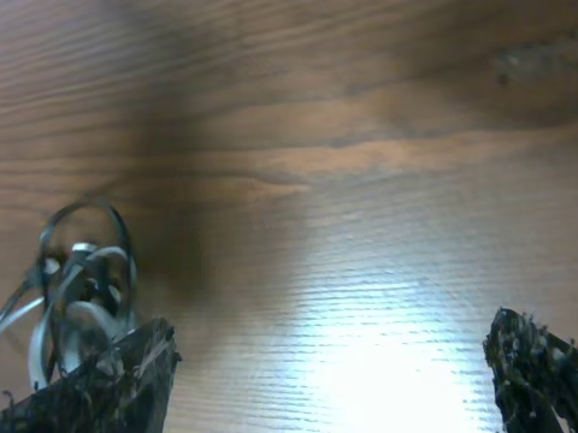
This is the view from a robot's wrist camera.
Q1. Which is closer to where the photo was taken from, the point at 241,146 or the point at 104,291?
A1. The point at 241,146, I think.

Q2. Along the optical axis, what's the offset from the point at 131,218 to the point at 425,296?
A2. About -2.7 inches.

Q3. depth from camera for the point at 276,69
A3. Depth: 8.5 inches.

